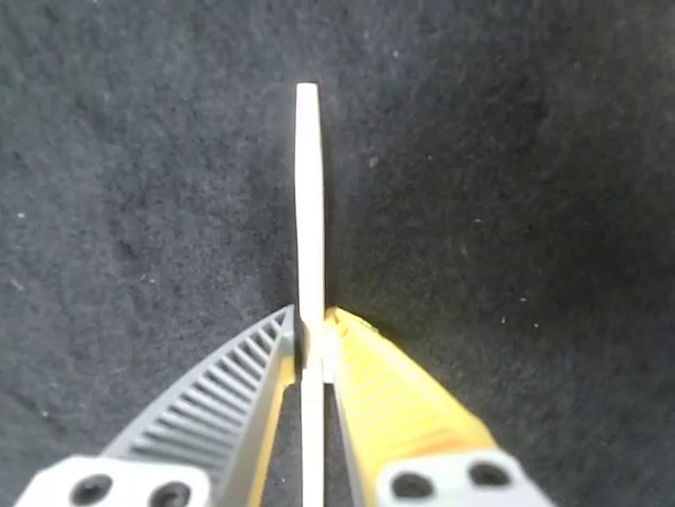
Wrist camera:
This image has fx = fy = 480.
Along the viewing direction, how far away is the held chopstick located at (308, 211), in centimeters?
9.6

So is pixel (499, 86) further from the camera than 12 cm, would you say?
No

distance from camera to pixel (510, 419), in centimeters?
11.3

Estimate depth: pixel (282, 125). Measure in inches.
3.5

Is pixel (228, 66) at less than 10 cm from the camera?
Yes

